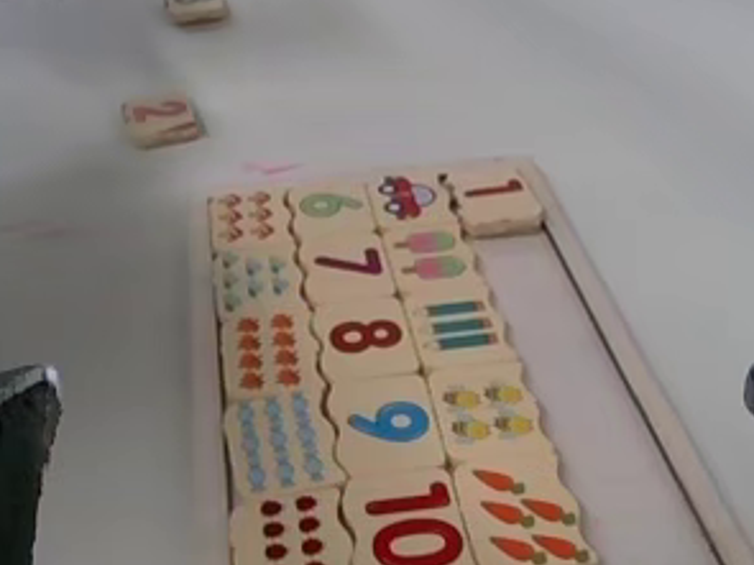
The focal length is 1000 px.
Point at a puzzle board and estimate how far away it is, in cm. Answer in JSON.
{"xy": [658, 538], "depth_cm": 23.6}
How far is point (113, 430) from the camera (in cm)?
27.9
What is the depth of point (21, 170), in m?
0.40
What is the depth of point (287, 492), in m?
0.25
